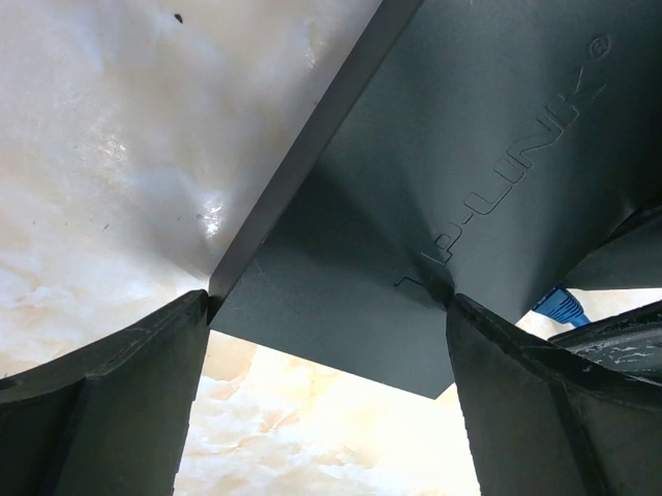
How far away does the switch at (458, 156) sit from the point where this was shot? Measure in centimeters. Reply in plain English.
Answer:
The camera sees the switch at (458, 156) at a depth of 11.9 cm.
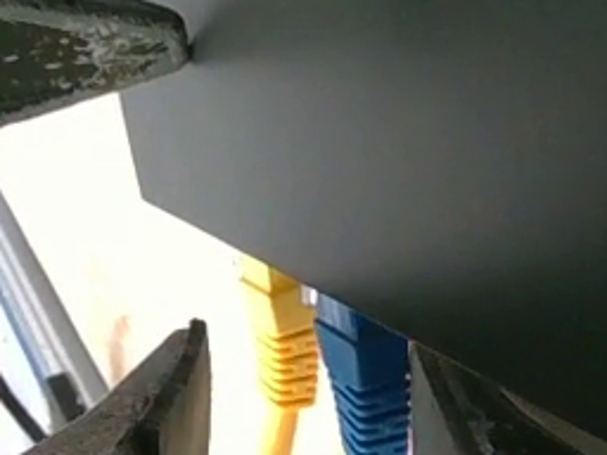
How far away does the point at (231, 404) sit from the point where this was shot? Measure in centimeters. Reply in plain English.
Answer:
The camera sees the point at (231, 404) at a depth of 26.5 cm.
